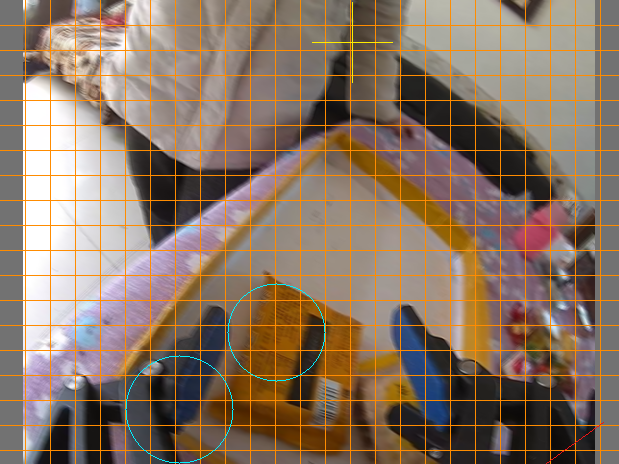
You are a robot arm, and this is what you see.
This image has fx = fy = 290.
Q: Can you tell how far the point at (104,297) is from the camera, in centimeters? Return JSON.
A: {"estimate_cm": 13.7}
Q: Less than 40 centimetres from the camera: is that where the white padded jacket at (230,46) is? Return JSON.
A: {"estimate": true}
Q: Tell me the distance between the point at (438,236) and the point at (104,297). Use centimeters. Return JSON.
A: {"estimate_cm": 34.7}
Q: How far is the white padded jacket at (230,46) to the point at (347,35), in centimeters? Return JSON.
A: {"estimate_cm": 28.6}
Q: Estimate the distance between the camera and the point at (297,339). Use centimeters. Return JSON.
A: {"estimate_cm": 15.5}
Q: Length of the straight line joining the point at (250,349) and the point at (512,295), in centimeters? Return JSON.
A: {"estimate_cm": 43.1}
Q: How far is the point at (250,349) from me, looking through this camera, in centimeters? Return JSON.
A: {"estimate_cm": 14.0}
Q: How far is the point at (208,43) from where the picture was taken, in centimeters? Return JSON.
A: {"estimate_cm": 28.9}
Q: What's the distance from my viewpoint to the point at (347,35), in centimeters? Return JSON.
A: {"estimate_cm": 45.9}
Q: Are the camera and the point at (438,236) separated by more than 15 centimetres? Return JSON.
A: {"estimate": true}
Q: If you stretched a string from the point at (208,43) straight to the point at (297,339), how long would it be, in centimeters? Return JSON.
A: {"estimate_cm": 34.8}
